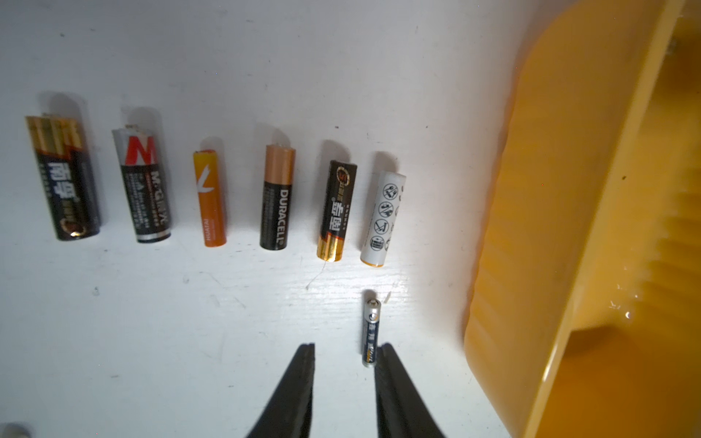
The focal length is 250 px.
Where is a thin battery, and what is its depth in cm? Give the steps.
Pixel: (341, 171)
Endpoints: (328, 261), (343, 162)
Span in the image = sqrt((343 - 328)^2 + (261 - 162)^2) = 100 px
Actual span ≈ 4.8 cm
Distance from the camera = focal length * actual span / span in the image = 250 * 4.8 / 100 = 12.0 cm
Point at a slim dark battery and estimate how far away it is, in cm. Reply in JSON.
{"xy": [142, 172], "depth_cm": 10.6}
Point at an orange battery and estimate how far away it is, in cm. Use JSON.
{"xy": [205, 157], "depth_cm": 11.0}
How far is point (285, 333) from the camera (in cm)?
15.0
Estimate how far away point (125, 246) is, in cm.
12.3
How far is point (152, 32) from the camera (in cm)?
10.3
